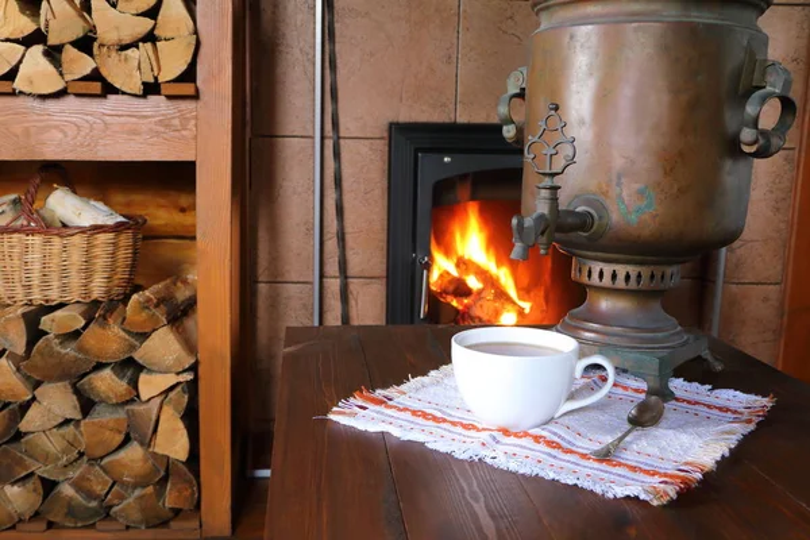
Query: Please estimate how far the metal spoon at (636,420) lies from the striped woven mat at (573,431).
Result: about 5.5 cm
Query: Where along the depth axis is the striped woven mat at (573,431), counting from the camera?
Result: about 96.2 cm
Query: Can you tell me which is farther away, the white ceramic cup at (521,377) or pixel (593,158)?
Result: pixel (593,158)
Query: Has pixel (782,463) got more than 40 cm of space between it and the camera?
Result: yes
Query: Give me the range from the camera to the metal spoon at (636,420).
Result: about 97.3 cm
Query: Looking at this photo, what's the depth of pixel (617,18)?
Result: about 106.8 cm
